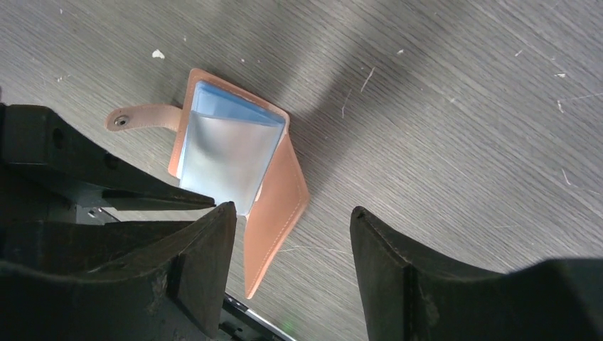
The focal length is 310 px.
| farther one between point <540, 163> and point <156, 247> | Point <540, 163>. |
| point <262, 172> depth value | 9.2 in. |
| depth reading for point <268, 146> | 8.7 in. |
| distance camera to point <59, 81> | 10.3 in. |
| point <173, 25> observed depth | 8.4 in. |
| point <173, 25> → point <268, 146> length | 4.2 in. |
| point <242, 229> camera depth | 11.2 in. |
